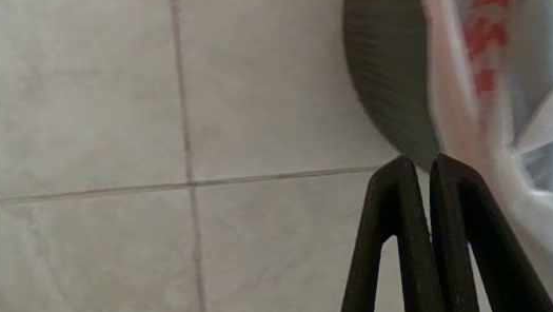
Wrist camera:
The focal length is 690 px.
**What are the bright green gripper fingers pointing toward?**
The gripper fingers are black, not bright green, and they point up toward the dark rounded object and the plastic-looking material.

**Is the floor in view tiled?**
Yes, it is

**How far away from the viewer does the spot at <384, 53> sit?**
12.7 inches

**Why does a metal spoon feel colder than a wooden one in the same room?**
Metal conducts heat away from your hand faster than wood does.

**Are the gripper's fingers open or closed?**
Closed, or nearly so

